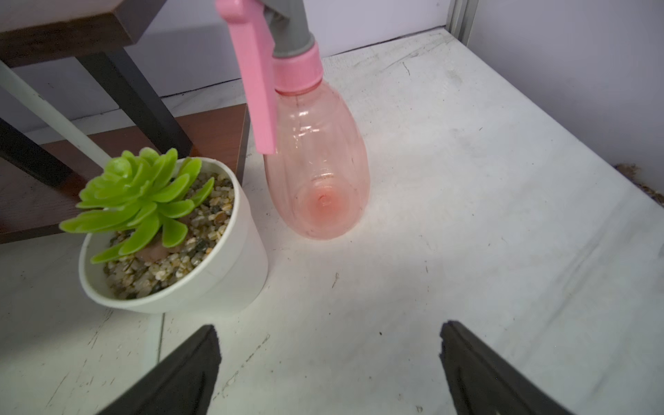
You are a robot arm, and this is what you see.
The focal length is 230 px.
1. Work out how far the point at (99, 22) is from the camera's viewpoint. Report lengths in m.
Estimated at 0.124 m.
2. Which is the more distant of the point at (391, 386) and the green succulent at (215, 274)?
The farther one is the point at (391, 386).
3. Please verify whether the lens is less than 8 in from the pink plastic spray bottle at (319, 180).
yep
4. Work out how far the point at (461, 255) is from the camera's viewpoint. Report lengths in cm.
Roughly 19.0 cm from the viewpoint.
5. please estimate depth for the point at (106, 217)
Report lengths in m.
About 0.110 m.
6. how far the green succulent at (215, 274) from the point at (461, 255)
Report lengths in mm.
About 181 mm, straight-line.
